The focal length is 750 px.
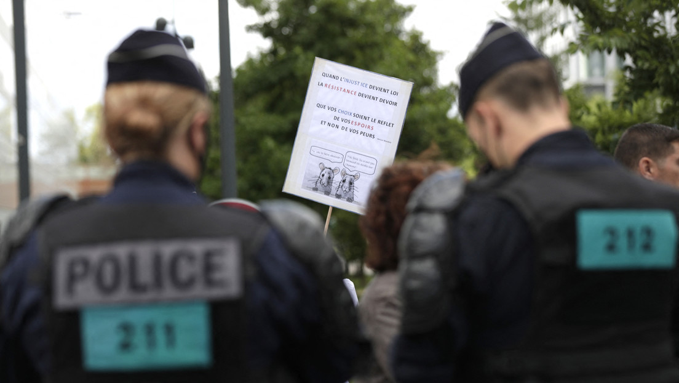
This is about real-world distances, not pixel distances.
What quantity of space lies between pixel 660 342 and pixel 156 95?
1363mm

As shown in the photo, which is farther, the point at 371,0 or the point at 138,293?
the point at 371,0

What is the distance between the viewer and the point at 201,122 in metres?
1.82

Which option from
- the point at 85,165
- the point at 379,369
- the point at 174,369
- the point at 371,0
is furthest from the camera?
the point at 85,165

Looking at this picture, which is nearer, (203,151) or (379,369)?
(203,151)

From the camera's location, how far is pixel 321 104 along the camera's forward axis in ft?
14.0

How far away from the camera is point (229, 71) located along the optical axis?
884 centimetres

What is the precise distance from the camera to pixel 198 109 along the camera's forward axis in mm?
1830

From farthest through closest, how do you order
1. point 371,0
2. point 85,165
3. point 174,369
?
point 85,165 → point 371,0 → point 174,369

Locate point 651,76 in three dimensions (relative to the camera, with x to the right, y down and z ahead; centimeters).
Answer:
(286, -105, 689)

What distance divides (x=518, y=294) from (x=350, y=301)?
1.33 ft

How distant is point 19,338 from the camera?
180cm

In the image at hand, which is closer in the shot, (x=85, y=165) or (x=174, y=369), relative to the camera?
(x=174, y=369)

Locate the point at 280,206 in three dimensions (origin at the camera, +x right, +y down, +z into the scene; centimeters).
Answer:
(-14, 4, 182)

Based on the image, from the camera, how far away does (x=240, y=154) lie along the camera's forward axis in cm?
2053

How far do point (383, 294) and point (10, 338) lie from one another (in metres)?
1.17

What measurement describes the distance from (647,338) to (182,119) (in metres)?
1.24

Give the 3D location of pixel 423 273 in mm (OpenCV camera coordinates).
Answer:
(195, 189, 1743)

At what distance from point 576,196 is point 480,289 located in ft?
1.04

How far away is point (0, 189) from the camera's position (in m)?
11.7

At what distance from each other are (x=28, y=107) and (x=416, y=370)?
7.74 m

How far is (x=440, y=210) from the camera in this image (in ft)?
5.90

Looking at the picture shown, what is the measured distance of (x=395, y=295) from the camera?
2494mm
